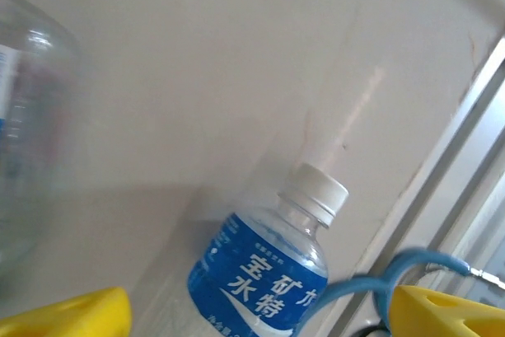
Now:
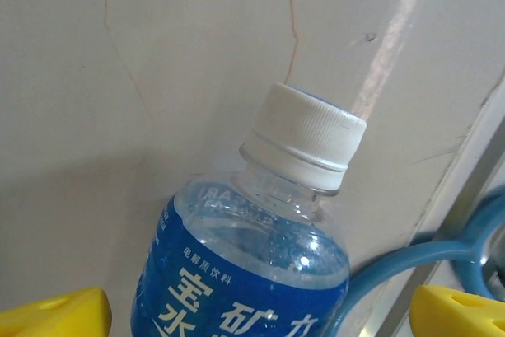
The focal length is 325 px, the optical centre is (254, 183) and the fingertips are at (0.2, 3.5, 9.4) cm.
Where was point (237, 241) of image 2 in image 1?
[285, 242]
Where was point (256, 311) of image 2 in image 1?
[293, 281]
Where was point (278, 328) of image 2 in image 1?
[300, 294]
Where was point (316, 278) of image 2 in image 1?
[320, 269]
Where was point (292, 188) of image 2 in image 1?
[307, 219]
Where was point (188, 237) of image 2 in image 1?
[257, 237]
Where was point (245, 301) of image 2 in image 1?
[288, 274]
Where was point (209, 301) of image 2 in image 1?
[268, 273]
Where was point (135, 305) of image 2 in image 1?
[199, 281]
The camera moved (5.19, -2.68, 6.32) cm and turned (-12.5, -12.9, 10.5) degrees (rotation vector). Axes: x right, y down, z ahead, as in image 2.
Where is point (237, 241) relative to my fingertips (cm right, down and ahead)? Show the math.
Match in image 1: (285, 242)
Lens distortion: small
Without the rotation = (285, 242) rotated by (12.5, 12.9, -10.5) degrees = (365, 158)
Disparity in x = 365 - 237 = 128 px
Pixels from centre = 365 - 254 = 111 px
Depth = (focal length * move right - pixels from centre * move ahead) / disparity = (325 * 5.19 - 111 * 6.32) / 128 = (1686.75 - 701.52) / 128 = 985.23 / 128 = 7.7 cm
Right of the camera = (x - centre x) * depth / focal length = (237 - 254) * 7.7 / 325 = -0.4 cm
Down from the camera = (y - centre y) * depth / focal length = (241 - 183) * 7.7 / 325 = 1.4 cm
Offset = (right, down, depth) - fingertips = (-0.4, 1.4, 7.7) - (0.2, 3.5, 9.4) = (-0.6, -2.1, -1.7) cm
If I closed now, would that point be between the fingertips? no
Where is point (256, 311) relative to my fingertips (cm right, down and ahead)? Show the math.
Match in image 1: (293, 281)
Lens distortion: small
Without the rotation = (293, 281) rotated by (12.5, 12.9, -10.5) degrees = (379, 195)
Disparity in x = 379 - 256 = 123 px
Pixels from centre = 379 - 254 = 125 px
Depth = (focal length * move right - pixels from centre * move ahead) / disparity = (325 * 5.19 - 125 * 6.32) / 123 = (1686.75 - 790) / 123 = 896.75 / 123 = 7.3 cm
Right of the camera = (x - centre x) * depth / focal length = (256 - 254) * 7.3 / 325 = 0.0 cm
Down from the camera = (y - centre y) * depth / focal length = (311 - 183) * 7.3 / 325 = 2.9 cm
Offset = (right, down, depth) - fingertips = (0.0, 2.9, 7.3) - (0.2, 3.5, 9.4) = (-0.2, -0.6, -2.1) cm
If I closed now, would that point be between the fingertips? maybe
